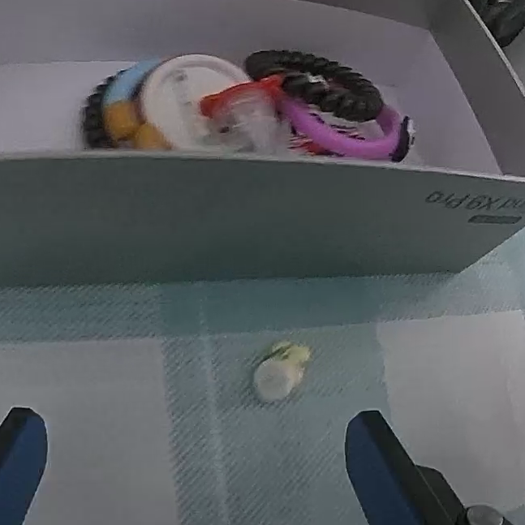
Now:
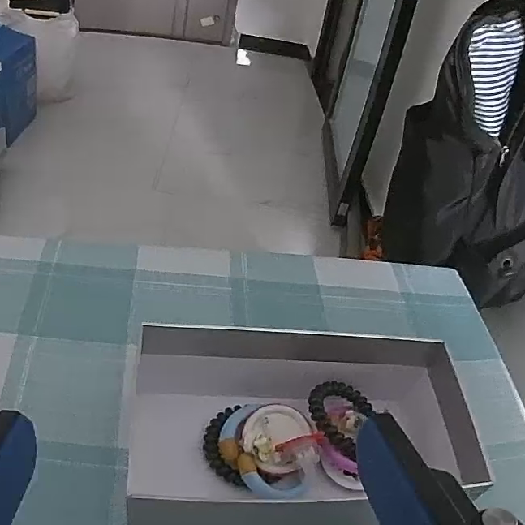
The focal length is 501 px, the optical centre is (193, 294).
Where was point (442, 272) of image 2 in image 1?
out of view
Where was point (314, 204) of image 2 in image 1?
out of view
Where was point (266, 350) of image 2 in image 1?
out of view
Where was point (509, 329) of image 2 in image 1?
hidden
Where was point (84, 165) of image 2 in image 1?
out of view
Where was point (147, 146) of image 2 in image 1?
out of view
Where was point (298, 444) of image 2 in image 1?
[237, 96]
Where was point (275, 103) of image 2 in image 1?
out of view
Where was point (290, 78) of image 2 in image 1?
out of view
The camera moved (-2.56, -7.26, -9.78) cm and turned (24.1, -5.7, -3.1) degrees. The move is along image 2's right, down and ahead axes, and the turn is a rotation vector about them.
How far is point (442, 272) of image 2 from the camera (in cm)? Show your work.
Match in image 1: out of view, so can't triangulate
Depth: about 42.1 cm
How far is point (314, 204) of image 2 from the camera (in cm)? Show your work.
Match in image 1: out of view, so can't triangulate
Depth: about 128.2 cm
